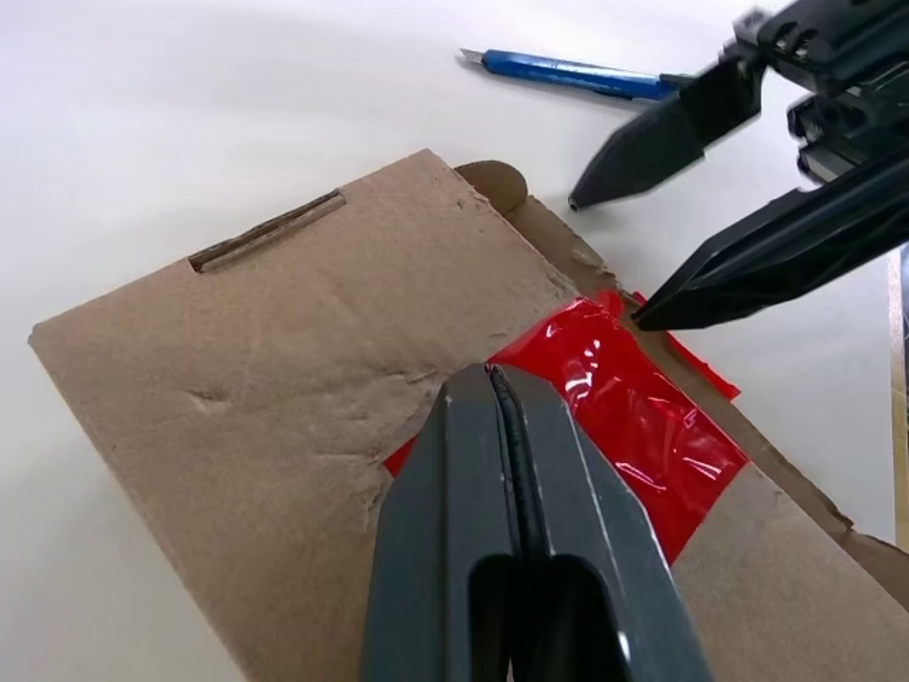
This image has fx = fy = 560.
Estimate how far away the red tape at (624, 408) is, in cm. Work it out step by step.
Physical size ≈ 4.7 cm
Edges: (546, 320), (710, 505)
Size in pixels = √((710 - 546)² + (505 - 320)²) = 247 px
Distance from the camera = focal length · physical size / size in pixels = 560 · 4.7 / 247 = 10.7 cm
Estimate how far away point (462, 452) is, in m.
0.07
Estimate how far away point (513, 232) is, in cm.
12.7
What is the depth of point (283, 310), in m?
0.11
